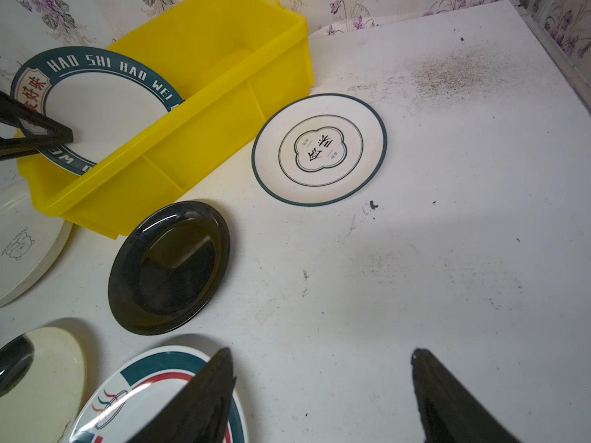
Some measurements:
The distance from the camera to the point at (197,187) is 373 millimeters.
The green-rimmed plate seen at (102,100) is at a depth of 338 millimeters.
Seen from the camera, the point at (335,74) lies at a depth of 407 millimeters.
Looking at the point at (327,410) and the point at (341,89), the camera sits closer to the point at (327,410).
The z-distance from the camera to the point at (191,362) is 253 millimeters.
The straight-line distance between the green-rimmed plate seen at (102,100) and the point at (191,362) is 318 millimeters.
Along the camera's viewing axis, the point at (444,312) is 222 millimeters out.
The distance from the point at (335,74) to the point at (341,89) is 37 millimeters.
